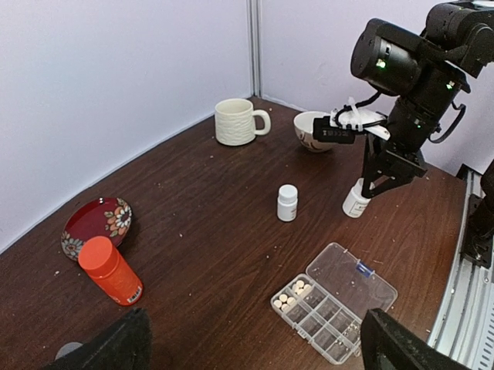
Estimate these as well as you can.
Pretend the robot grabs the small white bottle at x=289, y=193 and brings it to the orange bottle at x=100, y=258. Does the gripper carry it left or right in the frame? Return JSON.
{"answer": "left"}
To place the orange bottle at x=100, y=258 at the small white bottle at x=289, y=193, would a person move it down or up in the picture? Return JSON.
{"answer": "up"}
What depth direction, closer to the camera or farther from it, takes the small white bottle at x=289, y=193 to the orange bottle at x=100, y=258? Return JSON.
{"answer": "closer"}
